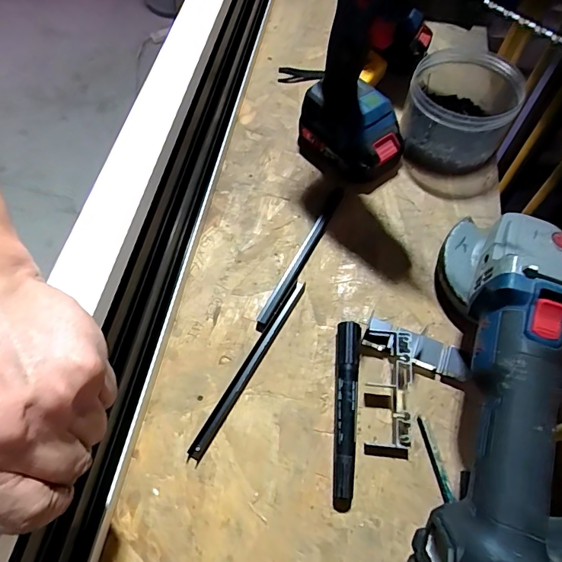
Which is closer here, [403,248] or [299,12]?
[403,248]

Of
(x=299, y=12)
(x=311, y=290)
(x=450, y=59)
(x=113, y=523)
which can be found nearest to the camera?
(x=113, y=523)

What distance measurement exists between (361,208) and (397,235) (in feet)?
0.17

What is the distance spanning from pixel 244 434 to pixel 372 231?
23.9 cm

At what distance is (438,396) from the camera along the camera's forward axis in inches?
14.25

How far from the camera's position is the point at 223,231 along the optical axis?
1.463 ft

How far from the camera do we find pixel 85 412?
0.710ft

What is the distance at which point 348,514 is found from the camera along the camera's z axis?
0.32 m

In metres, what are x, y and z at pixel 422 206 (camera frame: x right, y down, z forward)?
(0.152, -0.080, 0.457)

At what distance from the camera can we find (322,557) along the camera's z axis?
0.31 meters

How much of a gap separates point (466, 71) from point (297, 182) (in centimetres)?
23.3

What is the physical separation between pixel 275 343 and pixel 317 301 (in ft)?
0.19

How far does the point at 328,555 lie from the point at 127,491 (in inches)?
6.26

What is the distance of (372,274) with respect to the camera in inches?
16.46

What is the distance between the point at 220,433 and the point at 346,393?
108 millimetres

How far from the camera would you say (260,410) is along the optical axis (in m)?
0.36

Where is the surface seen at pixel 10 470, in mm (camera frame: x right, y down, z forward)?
(-119, 83, 186)

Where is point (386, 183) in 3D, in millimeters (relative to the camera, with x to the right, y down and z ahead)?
(117, -108, 472)

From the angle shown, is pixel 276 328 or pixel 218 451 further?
pixel 276 328

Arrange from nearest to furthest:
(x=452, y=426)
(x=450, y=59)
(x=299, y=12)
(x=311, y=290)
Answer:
1. (x=452, y=426)
2. (x=311, y=290)
3. (x=450, y=59)
4. (x=299, y=12)

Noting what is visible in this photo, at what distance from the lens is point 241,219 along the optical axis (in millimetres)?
451

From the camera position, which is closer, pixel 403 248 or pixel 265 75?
pixel 403 248

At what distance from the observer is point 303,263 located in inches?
16.39
